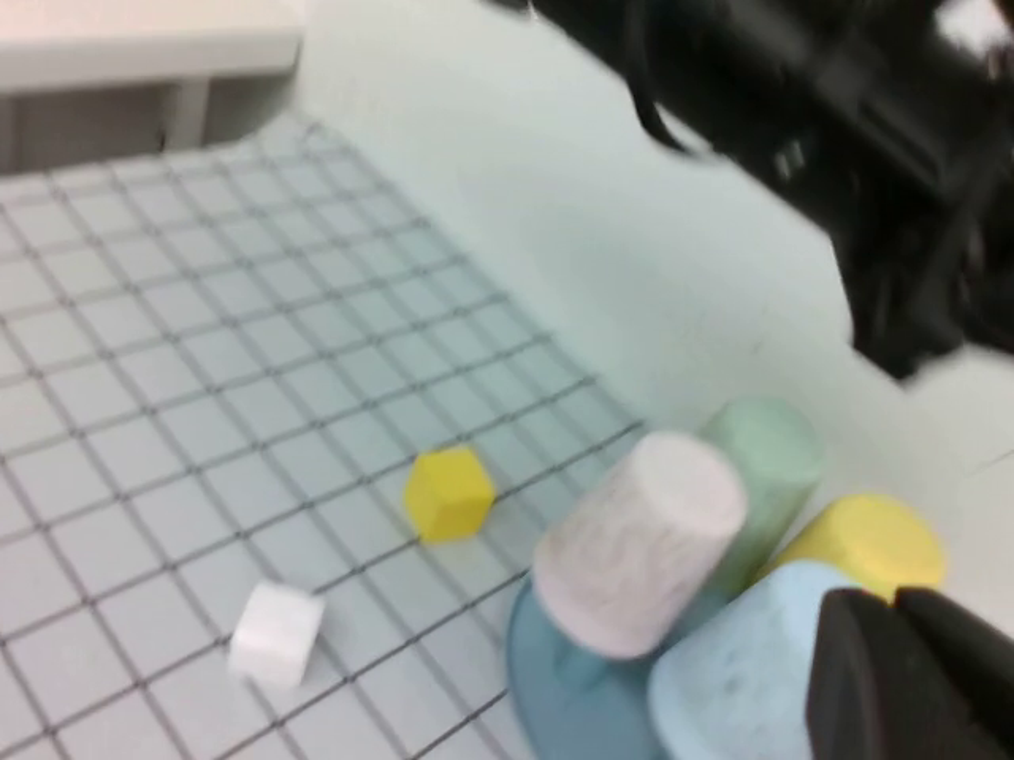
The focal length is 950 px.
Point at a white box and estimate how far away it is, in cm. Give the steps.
Pixel: (279, 624)
Opposite edges: (239, 622), (311, 647)
Apparent size = sqrt((311 - 239)^2 + (647 - 622)^2) = 76 px
True size: about 3.3 cm
Distance from the camera = focal length * true size / apparent size = 950 * 3.3 / 76 = 41.2 cm
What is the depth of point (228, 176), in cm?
66.9
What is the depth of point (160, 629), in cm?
42.6
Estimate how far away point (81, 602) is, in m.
0.423
